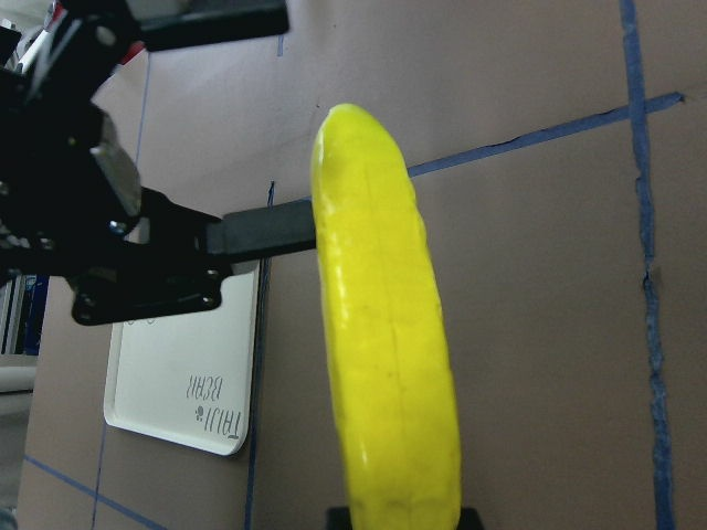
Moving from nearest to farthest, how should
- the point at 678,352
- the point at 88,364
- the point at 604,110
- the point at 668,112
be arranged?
the point at 678,352, the point at 668,112, the point at 604,110, the point at 88,364

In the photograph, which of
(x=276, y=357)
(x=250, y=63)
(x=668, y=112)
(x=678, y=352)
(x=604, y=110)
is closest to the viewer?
(x=678, y=352)

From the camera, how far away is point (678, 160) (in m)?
0.320

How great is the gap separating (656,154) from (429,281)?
0.280 meters

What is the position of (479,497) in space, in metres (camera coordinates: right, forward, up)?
(0.091, 0.373, -0.171)

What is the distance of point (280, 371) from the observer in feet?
1.804

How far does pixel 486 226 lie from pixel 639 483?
0.661 ft

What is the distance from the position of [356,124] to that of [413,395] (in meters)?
0.075

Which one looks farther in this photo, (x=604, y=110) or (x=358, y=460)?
(x=604, y=110)

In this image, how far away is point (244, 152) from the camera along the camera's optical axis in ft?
2.202

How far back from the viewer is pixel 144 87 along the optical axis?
0.950 m

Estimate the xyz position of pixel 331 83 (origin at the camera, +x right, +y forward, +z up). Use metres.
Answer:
(-0.026, 0.571, 0.201)

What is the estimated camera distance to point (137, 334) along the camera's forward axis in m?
0.796

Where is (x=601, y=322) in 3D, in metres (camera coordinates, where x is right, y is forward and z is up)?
(0.162, 0.336, -0.039)

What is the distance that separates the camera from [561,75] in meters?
0.384

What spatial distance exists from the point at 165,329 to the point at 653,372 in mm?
624

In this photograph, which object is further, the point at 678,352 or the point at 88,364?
the point at 88,364

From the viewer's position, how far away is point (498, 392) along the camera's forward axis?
0.377 m

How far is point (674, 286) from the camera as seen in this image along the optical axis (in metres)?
0.311

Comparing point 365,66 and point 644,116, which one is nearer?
point 644,116

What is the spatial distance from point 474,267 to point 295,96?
1.097 ft

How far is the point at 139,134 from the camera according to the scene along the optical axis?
92.6 cm

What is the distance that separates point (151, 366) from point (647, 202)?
0.665 meters
